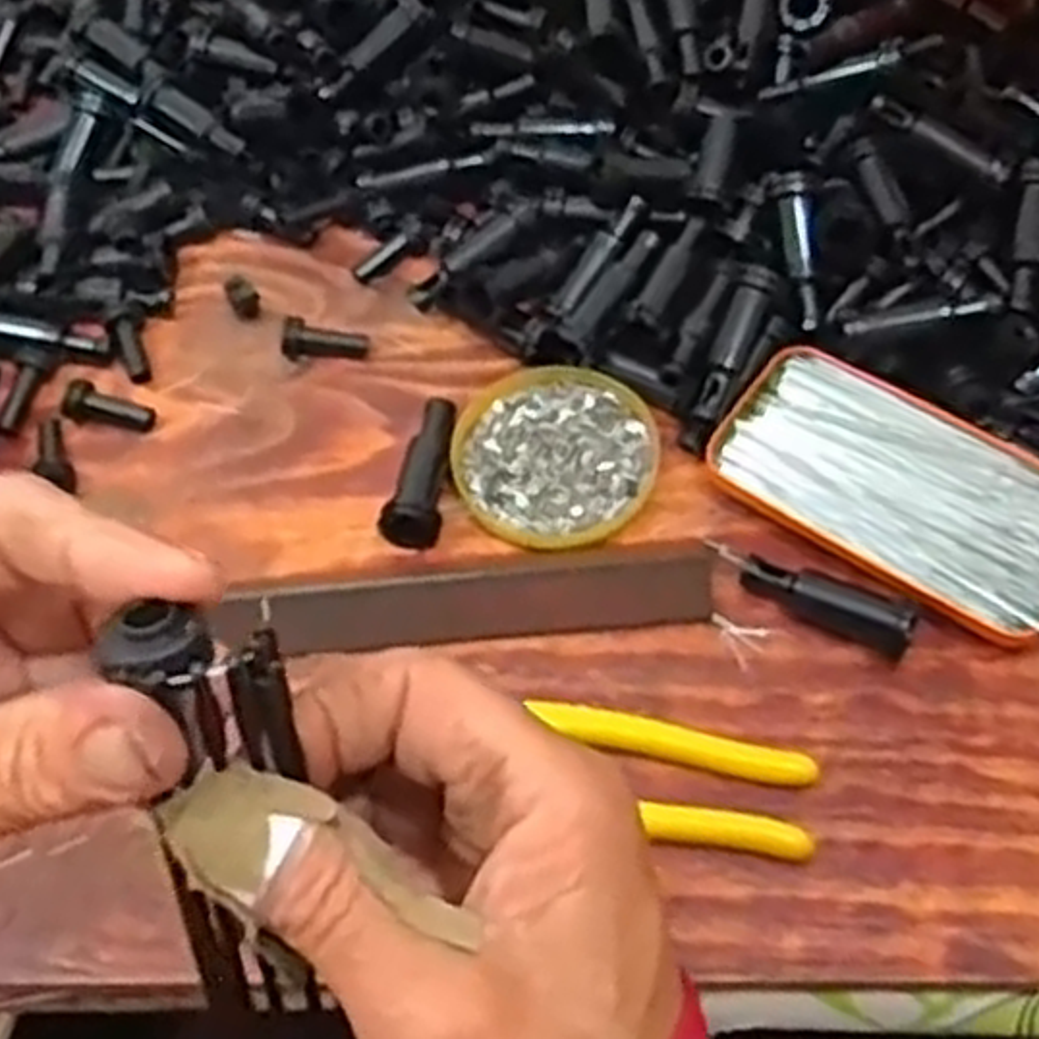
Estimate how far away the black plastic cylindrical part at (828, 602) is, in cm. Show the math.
Edge pixels: (740, 566), (912, 639)
Physical span: about 7.0 cm
Apparent span = sqrt((912 - 740)^2 + (639 - 566)^2) = 187 px
Focal length: about 1350 px
Depth = focal length * physical span / apparent span = 1350 * 7.0 / 187 = 50.5 cm
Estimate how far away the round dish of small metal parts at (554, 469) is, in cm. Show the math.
Edge pixels: (449, 458), (660, 458)
Physical span: about 8.8 cm
Apparent span = 660 - 449 = 211 px
Depth = focal length * physical span / apparent span = 1350 * 8.8 / 211 = 56.3 cm
